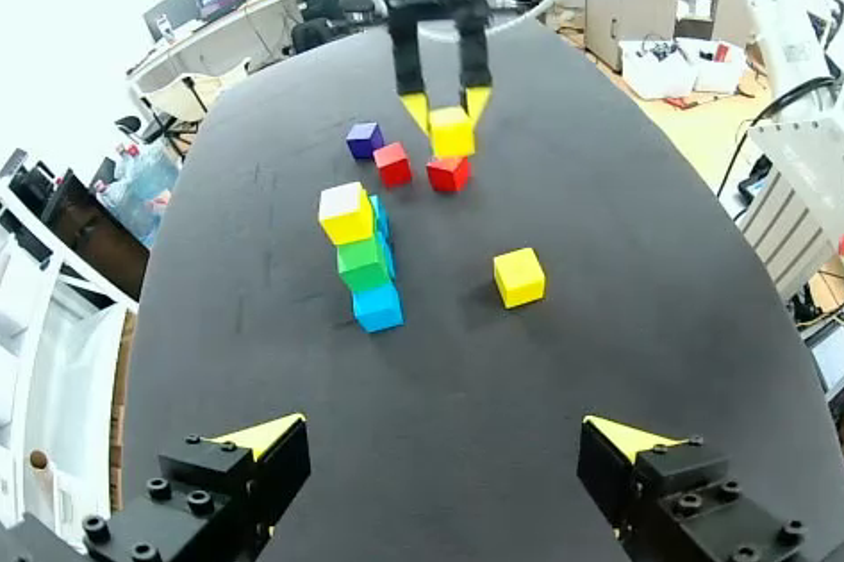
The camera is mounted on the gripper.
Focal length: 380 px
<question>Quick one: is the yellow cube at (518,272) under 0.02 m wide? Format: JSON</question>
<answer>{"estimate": false}</answer>
